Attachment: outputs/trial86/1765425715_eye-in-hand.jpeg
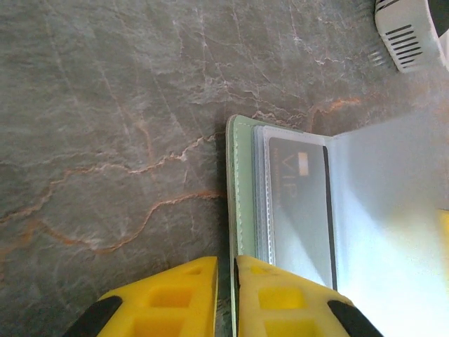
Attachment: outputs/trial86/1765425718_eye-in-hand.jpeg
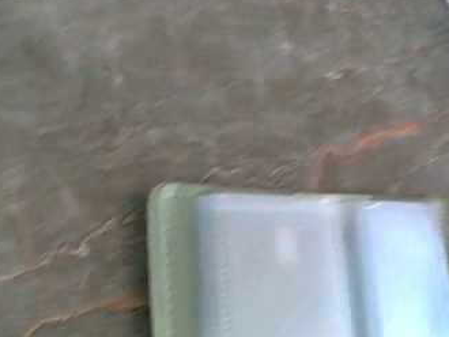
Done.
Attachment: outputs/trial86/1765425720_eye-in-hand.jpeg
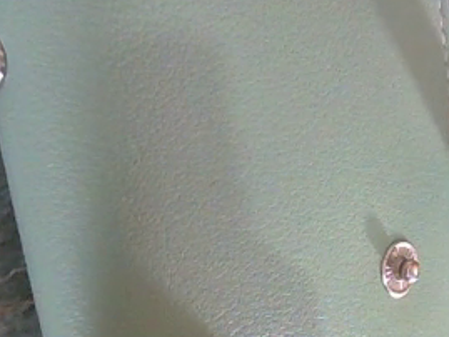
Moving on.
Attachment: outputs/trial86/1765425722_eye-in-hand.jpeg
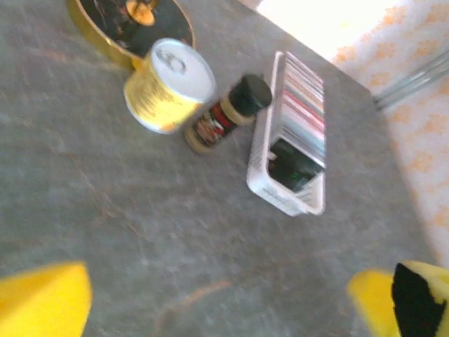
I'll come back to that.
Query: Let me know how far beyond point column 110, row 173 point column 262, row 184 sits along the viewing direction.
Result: 0.086 m.
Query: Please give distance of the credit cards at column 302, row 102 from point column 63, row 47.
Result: 0.311 m.
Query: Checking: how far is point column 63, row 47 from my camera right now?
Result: 0.342 m.
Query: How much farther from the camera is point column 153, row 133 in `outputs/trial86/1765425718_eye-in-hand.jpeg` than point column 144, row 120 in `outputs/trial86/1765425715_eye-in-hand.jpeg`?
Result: 0.063 m.
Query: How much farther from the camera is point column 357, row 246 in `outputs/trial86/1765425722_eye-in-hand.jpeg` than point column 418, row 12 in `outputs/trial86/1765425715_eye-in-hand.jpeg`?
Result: 0.296 m.
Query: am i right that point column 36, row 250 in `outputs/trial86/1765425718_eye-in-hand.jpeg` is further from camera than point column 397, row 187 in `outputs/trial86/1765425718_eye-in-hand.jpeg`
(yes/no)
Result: No.
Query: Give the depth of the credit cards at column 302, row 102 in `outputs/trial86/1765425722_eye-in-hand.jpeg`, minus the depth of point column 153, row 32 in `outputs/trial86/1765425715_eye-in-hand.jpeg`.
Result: 0.398 m.
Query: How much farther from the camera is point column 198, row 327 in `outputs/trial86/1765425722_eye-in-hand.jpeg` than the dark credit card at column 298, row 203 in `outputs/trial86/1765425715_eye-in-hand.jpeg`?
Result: 0.184 m.
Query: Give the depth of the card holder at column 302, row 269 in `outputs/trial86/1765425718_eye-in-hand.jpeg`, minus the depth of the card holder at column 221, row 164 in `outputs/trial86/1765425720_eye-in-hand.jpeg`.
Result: 0.082 m.
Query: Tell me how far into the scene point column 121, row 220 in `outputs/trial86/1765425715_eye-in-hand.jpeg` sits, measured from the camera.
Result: 0.082 m.
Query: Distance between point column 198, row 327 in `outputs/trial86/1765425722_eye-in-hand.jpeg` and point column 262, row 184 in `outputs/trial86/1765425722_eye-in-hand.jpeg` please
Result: 0.167 m.
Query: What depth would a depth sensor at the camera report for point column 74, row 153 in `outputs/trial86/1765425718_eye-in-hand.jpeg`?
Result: 0.137 m.
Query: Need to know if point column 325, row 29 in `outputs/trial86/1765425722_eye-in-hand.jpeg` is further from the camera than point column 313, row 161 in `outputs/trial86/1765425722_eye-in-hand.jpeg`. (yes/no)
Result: Yes.
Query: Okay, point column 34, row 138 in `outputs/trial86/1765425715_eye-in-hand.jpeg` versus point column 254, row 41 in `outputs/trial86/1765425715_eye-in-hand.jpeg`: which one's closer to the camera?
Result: Point column 34, row 138 in `outputs/trial86/1765425715_eye-in-hand.jpeg`.
